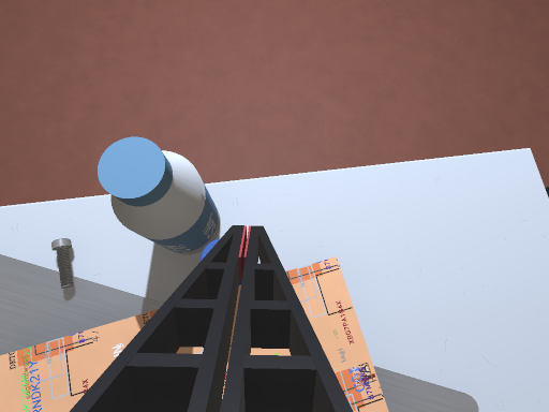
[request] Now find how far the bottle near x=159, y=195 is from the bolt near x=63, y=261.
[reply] About 13.7 centimeters.
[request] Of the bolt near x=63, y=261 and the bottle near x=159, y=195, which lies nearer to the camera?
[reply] The bottle.
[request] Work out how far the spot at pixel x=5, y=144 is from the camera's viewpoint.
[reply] About 104.9 centimeters.
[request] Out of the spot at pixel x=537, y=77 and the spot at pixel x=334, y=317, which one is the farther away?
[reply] The spot at pixel x=537, y=77.
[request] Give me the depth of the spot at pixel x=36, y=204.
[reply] About 26.0 centimeters.
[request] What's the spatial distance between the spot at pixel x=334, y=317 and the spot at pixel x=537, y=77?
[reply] About 143.7 centimeters.
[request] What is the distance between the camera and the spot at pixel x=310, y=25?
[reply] About 121.6 centimeters.
